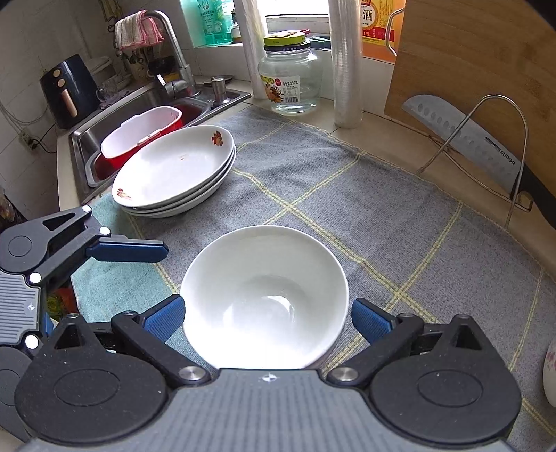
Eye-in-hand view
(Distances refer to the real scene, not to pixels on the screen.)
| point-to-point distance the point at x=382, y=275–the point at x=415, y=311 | 4.8 cm |
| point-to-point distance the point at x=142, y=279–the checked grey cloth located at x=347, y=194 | 25.8 cm |
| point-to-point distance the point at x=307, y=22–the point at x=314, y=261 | 61.3 cm |
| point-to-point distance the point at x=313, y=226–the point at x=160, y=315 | 20.2 cm |
